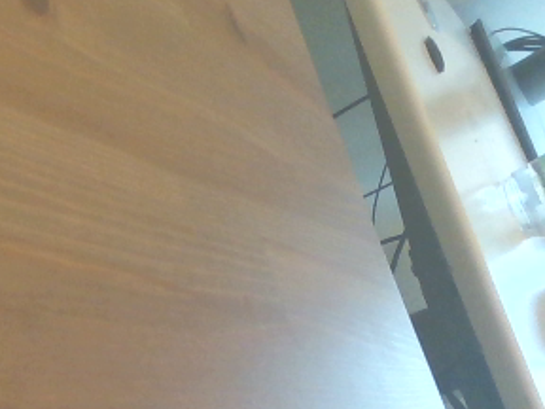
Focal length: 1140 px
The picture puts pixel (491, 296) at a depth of 73.6 cm.
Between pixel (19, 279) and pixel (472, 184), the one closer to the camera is pixel (19, 279).
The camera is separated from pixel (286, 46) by 60.7 cm.
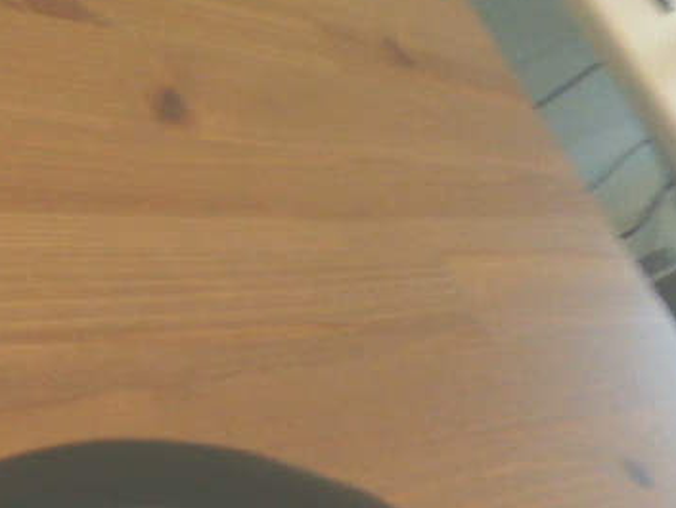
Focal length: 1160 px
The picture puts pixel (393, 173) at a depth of 51.1 cm.
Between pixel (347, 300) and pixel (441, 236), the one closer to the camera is pixel (347, 300).
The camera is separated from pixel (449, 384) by 44.6 cm.
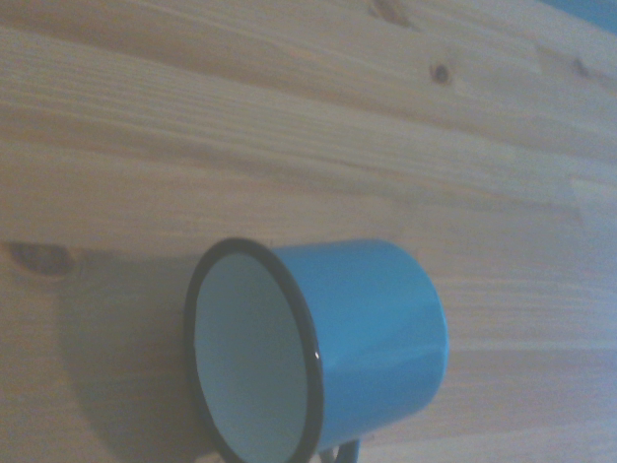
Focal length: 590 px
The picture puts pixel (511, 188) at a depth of 44.1 cm.
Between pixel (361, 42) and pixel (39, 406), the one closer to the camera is pixel (39, 406).
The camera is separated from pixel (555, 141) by 49.6 cm.
